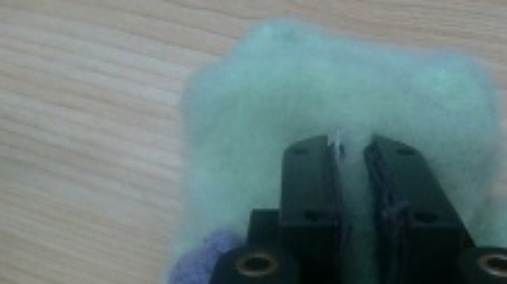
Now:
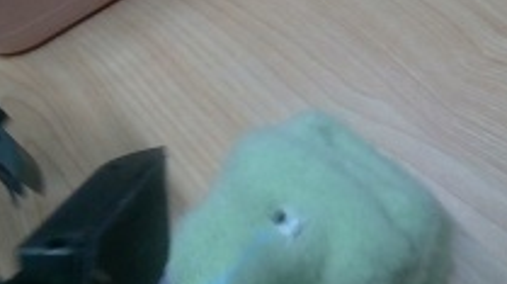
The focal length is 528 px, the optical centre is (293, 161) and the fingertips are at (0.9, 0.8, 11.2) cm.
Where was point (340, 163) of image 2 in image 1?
[348, 52]
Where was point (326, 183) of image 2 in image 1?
[347, 78]
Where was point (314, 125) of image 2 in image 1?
[276, 34]
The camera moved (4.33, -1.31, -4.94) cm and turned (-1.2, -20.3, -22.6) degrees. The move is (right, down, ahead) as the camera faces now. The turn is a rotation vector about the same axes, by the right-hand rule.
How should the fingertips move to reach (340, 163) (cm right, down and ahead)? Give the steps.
Same point in image 1: (348, 52)
Lens distortion: small
Corrected for the turn = (348, 52) rotated by (1.2, 20.3, 22.6) degrees = (596, 100)
Disparity in x = 596 - 340 = 256 px
Pixels from centre = 596 - 293 = 303 px
Depth = (focal length × move right - pixels from centre × move ahead) / disparity = (528 × 4.33 - 303 × (-4.94)) / 256 = (2286.24 - (-1496.82)) / 256 = 3783.06 / 256 = 14.8 cm
Right of the camera = (x - centre x) × depth / focal length = (340 - 293) × 14.8 / 528 = 1.3 cm
Down from the camera = (y - centre y) × depth / focal length = (163 - 161) × 14.8 / 528 = 0.1 cm
Offset = (right, down, depth) - fingertips = (1.3, 0.1, 14.8) - (0.9, 0.8, 11.2) = (0.4, -0.7, 3.6) cm
Would closing now pinch that exact spot? no
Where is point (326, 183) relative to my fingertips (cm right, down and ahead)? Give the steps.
Same point in image 1: (347, 78)
Lens distortion: small
Corrected for the turn = (347, 78) rotated by (1.2, 20.3, 22.6) degrees = (583, 127)
Disparity in x = 583 - 326 = 257 px
Pixels from centre = 583 - 293 = 290 px
Depth = (focal length × move right - pixels from centre × move ahead) / disparity = (528 × 4.33 - 290 × (-4.94)) / 257 = (2286.24 - (-1432.6)) / 257 = 3718.84 / 257 = 14.5 cm
Right of the camera = (x - centre x) × depth / focal length = (326 - 293) × 14.5 / 528 = 0.9 cm
Down from the camera = (y - centre y) × depth / focal length = (183 - 161) × 14.5 / 528 = 0.6 cm
Offset = (right, down, depth) - fingertips = (0.9, 0.6, 14.5) - (0.9, 0.8, 11.2) = (0.0, -0.2, 3.3) cm
Would closing now pinch that exact spot? no
